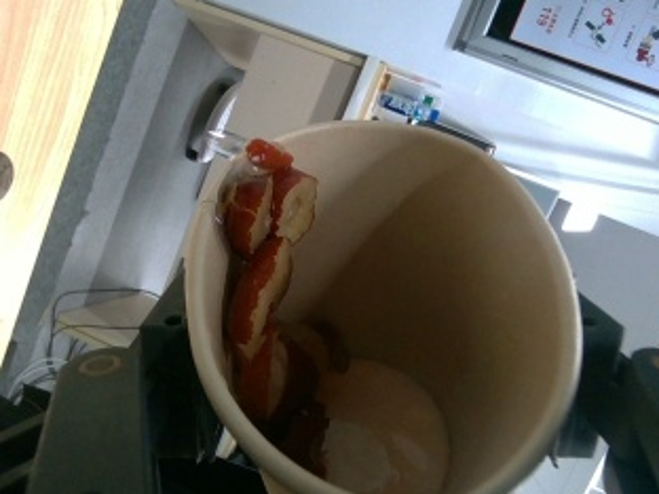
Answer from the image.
> Looking at this photo, what's the depth of point column 626, row 258?
1: 7 ft
2: 11 ft
1
> the depth at point column 643, row 191?
1: 23 ft
2: 11 ft
3: 3 ft
4: 5 ft
4
> Tell me how far into the scene point column 619, row 275 sits, measured from the camera.
1: 7 ft
2: 11 ft
3: 18 ft
1
